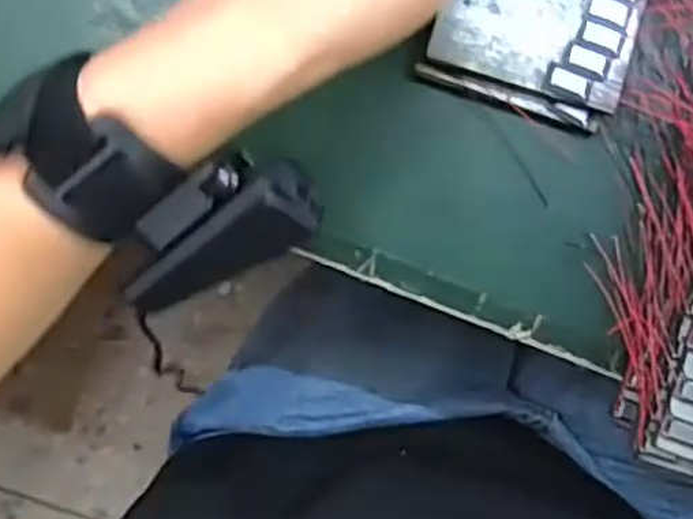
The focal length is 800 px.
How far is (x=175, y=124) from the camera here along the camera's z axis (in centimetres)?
24.1

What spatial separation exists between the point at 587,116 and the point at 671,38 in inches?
1.91

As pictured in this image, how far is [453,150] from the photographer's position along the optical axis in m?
0.330

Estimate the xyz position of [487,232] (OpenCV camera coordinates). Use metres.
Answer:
(0.060, -0.012, 0.331)

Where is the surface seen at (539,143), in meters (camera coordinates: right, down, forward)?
(0.082, -0.049, 0.326)

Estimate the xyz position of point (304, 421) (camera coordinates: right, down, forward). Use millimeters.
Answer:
(-19, 89, 476)

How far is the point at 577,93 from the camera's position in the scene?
12.10 inches

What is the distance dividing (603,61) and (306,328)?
274 mm

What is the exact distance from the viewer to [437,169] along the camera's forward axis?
332 millimetres

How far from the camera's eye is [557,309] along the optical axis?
334 mm

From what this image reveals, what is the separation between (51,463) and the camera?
1101 mm

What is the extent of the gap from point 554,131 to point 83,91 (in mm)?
181

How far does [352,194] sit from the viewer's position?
1.103 feet

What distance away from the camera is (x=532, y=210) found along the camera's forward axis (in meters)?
0.327

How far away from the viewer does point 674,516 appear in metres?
0.472

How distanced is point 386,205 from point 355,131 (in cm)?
3.3

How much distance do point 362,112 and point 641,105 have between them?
0.390 ft
